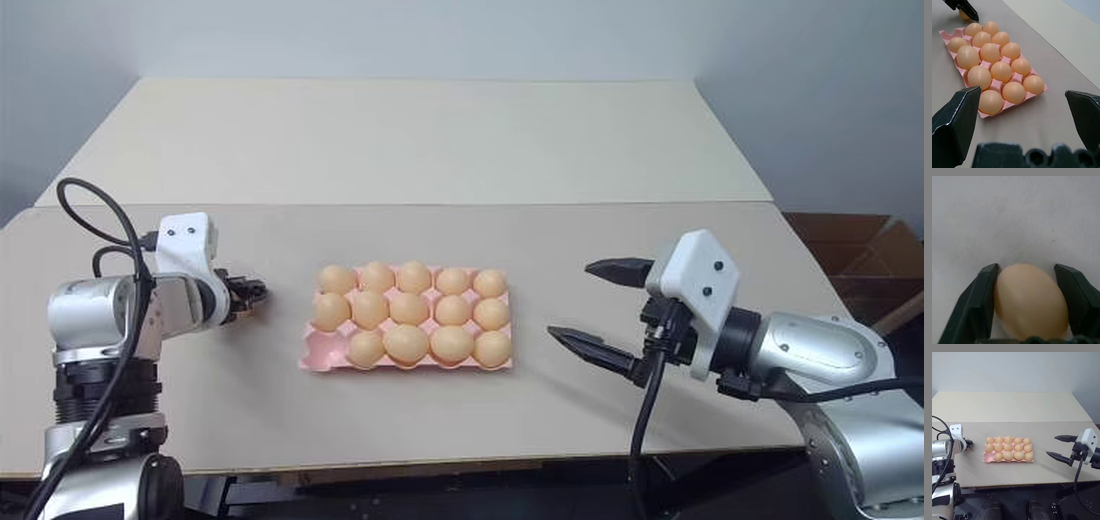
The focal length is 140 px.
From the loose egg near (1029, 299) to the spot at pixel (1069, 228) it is 2.9 in.
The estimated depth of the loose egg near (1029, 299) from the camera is 2.7 in.
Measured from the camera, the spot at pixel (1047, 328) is 2.6 in away.
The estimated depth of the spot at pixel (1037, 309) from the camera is 2.6 in.
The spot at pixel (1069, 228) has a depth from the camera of 4.4 in.
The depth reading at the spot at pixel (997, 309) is 3.0 in.
